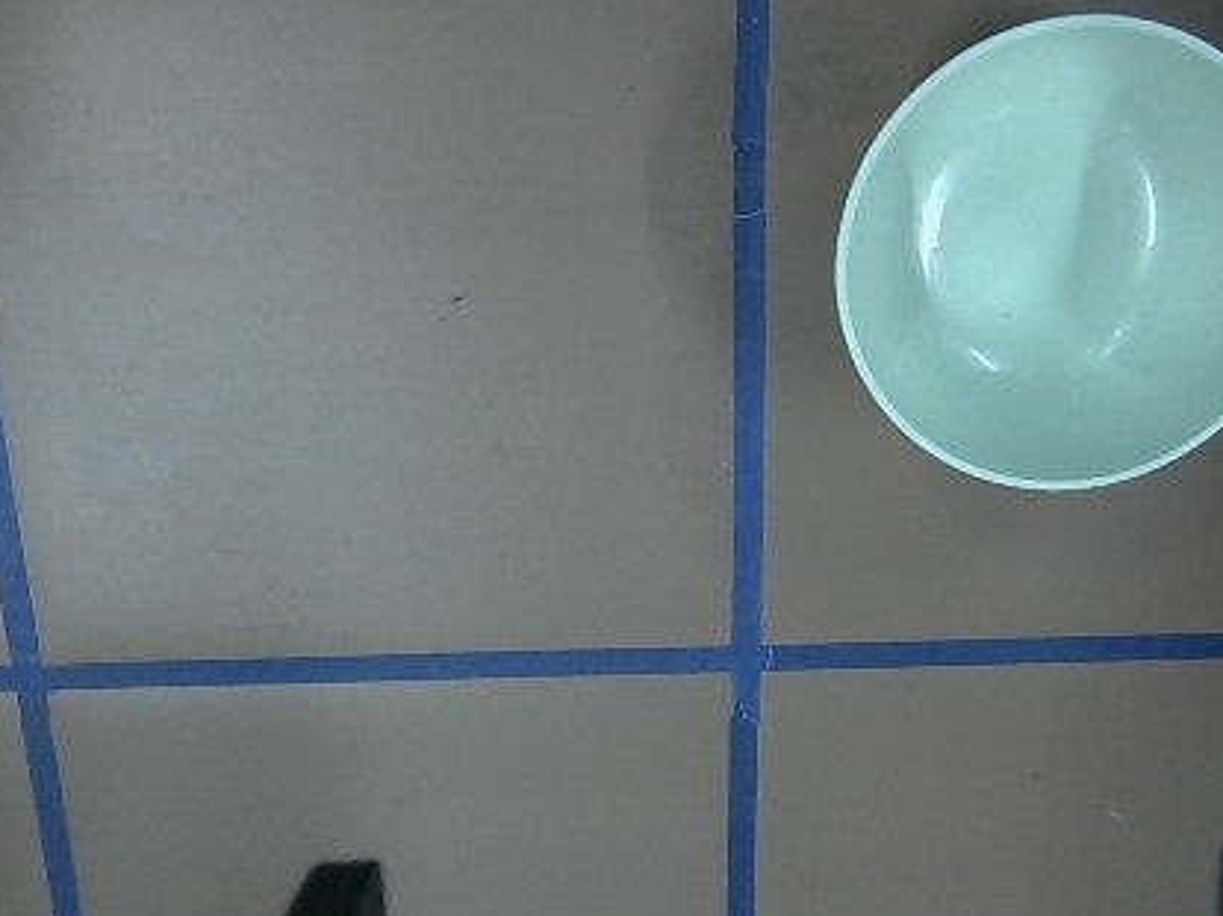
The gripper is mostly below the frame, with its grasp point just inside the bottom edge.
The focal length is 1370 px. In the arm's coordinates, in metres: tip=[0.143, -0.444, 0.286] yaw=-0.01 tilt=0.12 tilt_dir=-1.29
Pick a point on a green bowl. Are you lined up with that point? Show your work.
Green bowl: at (1077, 242)
Going straight down, the gripper lands at: (698, 368)
Offset right in the image ≈ 0.121 m
Offset up in the image ≈ 0.039 m
Image right, in the arm's axes = (cos(yaw), sin(yaw)) = (cos(-0.01), sin(-0.01)) = (1.000, -0.010)
Image up, in the arm's axes = (-sin(yaw), cos(yaw)) = (0.010, 1.000)
Move = offset right × image right + offset up × image up = 0.121 × (1.000, -0.010) + 0.039 × (0.010, 1.000) = (0.121, 0.038) m
Goal = tip + move = (0.143, -0.444) + (0.121, 0.038) = (0.264, -0.406) m
Length of the move = √(0.121² + 0.038²) = 0.127 m
Lined up (within 0.02 m)? 0.127 ≥ 0.02, so no
